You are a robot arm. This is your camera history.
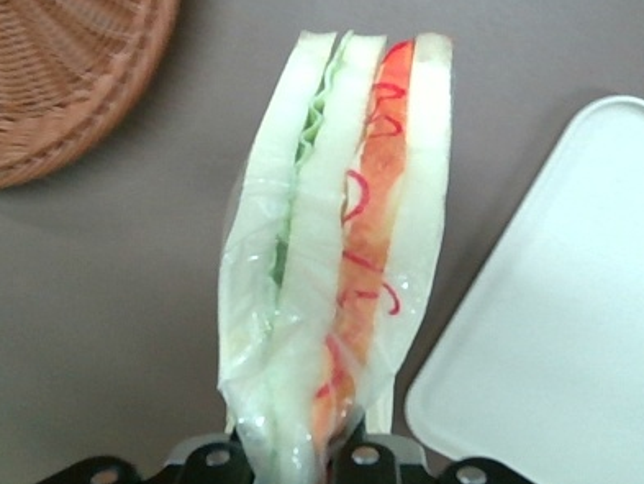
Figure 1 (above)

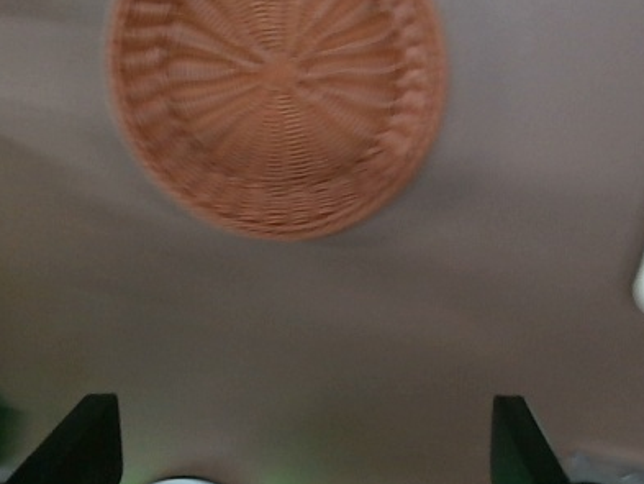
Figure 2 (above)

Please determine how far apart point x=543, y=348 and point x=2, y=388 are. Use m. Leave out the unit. 0.600
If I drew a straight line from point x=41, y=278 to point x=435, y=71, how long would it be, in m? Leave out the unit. 0.466
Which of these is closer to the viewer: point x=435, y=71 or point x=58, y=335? point x=435, y=71
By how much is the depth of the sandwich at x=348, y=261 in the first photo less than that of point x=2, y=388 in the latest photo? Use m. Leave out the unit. 0.615
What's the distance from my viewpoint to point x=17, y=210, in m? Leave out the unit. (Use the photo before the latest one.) 0.446
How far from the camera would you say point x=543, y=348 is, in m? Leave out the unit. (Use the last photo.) 0.650
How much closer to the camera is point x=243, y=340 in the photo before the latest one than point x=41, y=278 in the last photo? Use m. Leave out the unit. 0.565
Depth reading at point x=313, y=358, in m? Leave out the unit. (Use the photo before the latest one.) 0.128
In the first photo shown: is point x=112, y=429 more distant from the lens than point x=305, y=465 Yes.
